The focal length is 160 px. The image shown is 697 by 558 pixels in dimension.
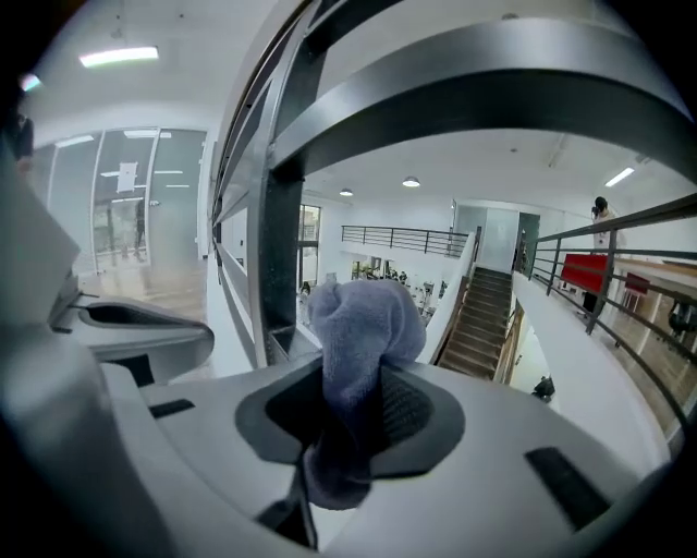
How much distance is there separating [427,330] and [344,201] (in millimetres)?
7822

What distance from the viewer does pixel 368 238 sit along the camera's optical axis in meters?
7.780

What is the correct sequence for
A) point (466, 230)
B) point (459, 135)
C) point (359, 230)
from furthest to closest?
point (359, 230)
point (466, 230)
point (459, 135)

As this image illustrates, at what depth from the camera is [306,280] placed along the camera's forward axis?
843.3 centimetres

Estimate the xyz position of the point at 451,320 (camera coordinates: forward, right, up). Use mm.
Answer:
(3259, 2268, -1044)

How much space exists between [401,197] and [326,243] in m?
4.303

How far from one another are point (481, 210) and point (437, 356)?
6.259 meters

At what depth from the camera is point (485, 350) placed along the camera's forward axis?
284.8 cm

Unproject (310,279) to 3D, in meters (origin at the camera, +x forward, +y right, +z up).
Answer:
(8.589, -2.063, -0.283)

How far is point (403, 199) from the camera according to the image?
6.473 m

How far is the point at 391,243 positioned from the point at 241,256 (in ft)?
20.152

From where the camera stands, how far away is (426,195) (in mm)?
5861

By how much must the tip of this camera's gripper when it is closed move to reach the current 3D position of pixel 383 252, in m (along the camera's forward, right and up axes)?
(7.124, 1.536, 1.035)

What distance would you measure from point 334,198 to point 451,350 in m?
7.959

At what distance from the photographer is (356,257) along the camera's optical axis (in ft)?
33.597

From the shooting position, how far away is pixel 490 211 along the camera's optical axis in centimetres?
533.2

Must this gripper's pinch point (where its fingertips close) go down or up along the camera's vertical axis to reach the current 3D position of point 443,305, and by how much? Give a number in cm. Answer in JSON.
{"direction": "down", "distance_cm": 44.5}

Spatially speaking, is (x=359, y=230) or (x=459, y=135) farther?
(x=359, y=230)

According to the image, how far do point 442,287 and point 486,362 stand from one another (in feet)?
10.758

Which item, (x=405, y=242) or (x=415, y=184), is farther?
(x=405, y=242)

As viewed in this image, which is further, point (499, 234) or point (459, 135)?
point (499, 234)

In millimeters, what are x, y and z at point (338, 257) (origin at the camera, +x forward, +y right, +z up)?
(9219, -655, 932)

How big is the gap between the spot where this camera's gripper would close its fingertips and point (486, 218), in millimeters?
8187

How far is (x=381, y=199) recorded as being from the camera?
7.181m

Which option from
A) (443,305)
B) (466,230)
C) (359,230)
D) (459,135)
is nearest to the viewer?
(443,305)

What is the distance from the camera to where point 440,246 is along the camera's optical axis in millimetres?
5754
